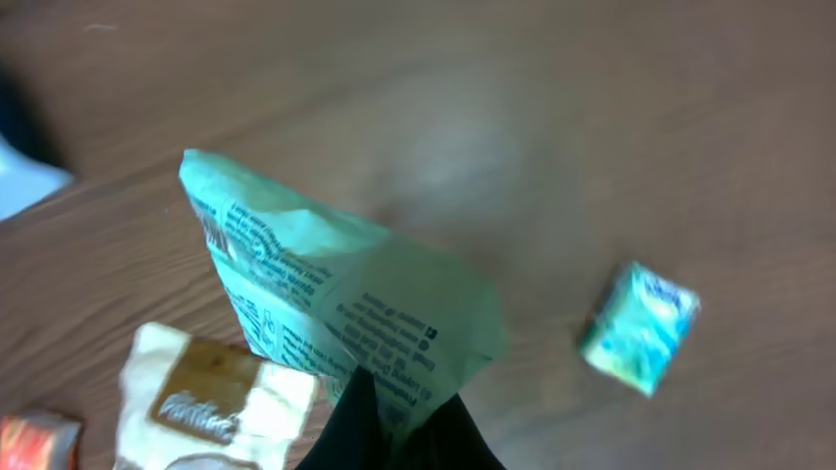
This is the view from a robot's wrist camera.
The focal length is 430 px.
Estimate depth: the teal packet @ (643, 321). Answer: 28.4 cm
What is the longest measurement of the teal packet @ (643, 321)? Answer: 7.4 cm
